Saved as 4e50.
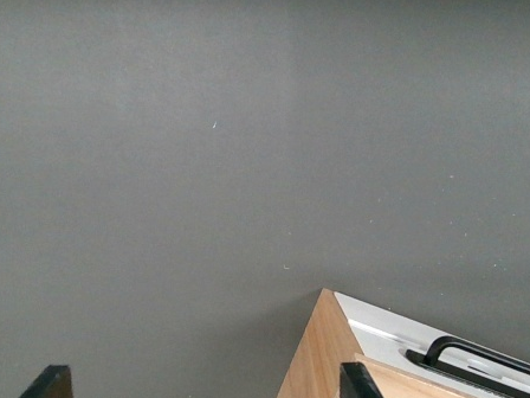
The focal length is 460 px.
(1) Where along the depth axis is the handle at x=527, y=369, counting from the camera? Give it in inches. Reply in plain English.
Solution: The estimated depth of the handle at x=527, y=369 from the camera is 18.0 inches.
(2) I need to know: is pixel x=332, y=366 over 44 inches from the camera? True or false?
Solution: False.
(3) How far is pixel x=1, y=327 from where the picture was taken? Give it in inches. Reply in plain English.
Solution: Pixel x=1, y=327 lies at roughly 23.8 inches from the camera.
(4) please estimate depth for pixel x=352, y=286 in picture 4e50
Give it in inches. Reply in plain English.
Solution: The camera is separated from pixel x=352, y=286 in picture 4e50 by 23.9 inches.
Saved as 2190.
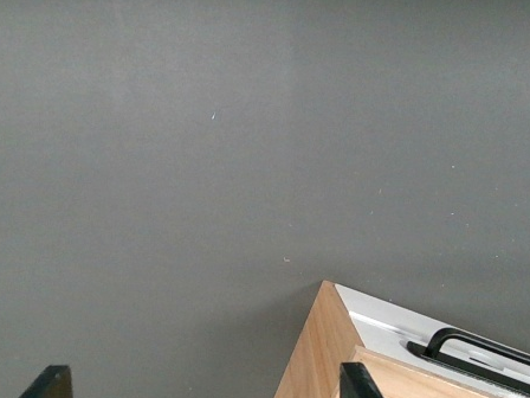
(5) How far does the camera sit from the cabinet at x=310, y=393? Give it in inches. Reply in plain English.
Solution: Seen from the camera, the cabinet at x=310, y=393 lies at a depth of 18.7 inches.
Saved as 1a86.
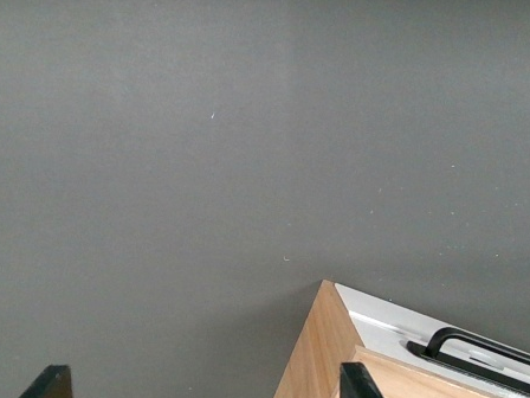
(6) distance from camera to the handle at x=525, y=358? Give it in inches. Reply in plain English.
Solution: The distance between the lens and the handle at x=525, y=358 is 17.9 inches.
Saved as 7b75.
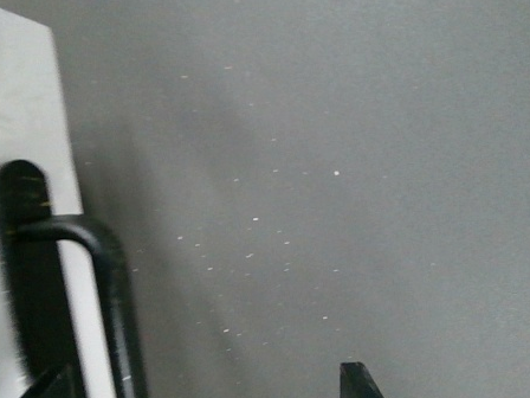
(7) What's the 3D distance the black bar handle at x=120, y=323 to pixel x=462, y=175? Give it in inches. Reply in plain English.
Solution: The straight-line distance between the black bar handle at x=120, y=323 and pixel x=462, y=175 is 8.6 inches.
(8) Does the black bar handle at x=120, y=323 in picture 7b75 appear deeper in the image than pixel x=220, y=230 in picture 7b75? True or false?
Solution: False.
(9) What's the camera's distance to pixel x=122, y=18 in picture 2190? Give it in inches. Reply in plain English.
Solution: Measured from the camera, pixel x=122, y=18 in picture 2190 is 22.1 inches away.
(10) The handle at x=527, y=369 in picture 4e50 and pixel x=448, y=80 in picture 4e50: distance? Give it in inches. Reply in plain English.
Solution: A string stretched from the handle at x=527, y=369 in picture 4e50 to pixel x=448, y=80 in picture 4e50 would measure 13.4 inches.
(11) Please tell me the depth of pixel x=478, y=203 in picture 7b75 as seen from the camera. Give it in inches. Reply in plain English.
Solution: The z-distance from the camera to pixel x=478, y=203 in picture 7b75 is 11.2 inches.
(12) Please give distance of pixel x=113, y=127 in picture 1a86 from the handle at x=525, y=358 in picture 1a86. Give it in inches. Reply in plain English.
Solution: In the real scene, pixel x=113, y=127 in picture 1a86 and the handle at x=525, y=358 in picture 1a86 are separated by 20.7 inches, point to point.
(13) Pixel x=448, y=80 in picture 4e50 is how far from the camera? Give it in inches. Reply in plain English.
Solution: Pixel x=448, y=80 in picture 4e50 appears at a camera distance of 23.0 inches.
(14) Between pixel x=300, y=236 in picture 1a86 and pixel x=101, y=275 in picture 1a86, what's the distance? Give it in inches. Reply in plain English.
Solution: Measured in 3D, the distance from pixel x=300, y=236 in picture 1a86 to pixel x=101, y=275 in picture 1a86 is 10.7 inches.
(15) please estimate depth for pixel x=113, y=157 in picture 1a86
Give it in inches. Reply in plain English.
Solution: The camera sees pixel x=113, y=157 in picture 1a86 at a depth of 22.8 inches.
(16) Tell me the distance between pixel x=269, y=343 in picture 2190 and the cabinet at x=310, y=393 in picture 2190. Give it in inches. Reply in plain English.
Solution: Between pixel x=269, y=343 in picture 2190 and the cabinet at x=310, y=393 in picture 2190, the distance is 5.7 inches.
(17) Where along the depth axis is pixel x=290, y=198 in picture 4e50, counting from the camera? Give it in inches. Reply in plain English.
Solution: Measured from the camera, pixel x=290, y=198 in picture 4e50 is 23.4 inches away.
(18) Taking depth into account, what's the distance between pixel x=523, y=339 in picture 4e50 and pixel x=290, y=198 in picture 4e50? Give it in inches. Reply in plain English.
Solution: Straight-line distance, pixel x=523, y=339 in picture 4e50 to pixel x=290, y=198 in picture 4e50: 14.3 inches.
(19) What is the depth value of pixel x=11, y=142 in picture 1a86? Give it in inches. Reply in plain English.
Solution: The estimated depth of pixel x=11, y=142 in picture 1a86 from the camera is 22.6 inches.
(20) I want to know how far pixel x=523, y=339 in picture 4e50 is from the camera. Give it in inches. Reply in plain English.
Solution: Seen from the camera, pixel x=523, y=339 in picture 4e50 lies at a depth of 24.4 inches.
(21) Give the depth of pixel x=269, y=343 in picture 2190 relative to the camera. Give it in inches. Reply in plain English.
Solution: The camera's distance to pixel x=269, y=343 in picture 2190 comes out to 24.2 inches.
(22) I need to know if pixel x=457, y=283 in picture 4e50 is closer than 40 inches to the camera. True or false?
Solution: True.
